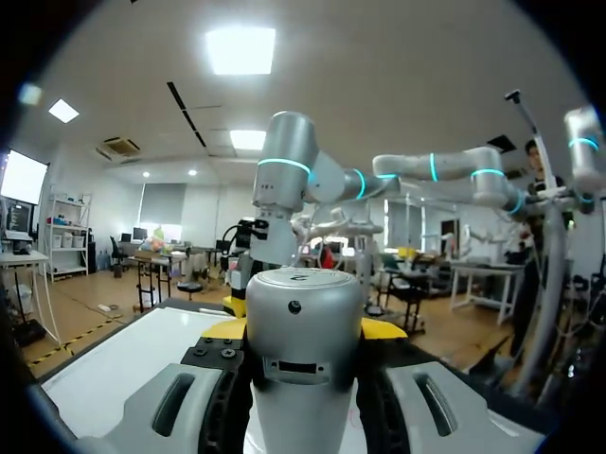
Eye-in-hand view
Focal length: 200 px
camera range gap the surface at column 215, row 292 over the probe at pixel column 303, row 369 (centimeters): 312
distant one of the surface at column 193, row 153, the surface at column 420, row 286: surface at column 193, row 153
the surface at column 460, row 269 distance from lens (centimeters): 266
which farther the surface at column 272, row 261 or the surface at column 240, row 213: surface at column 240, row 213
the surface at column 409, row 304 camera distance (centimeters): 202
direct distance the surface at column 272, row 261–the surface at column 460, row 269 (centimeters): 358
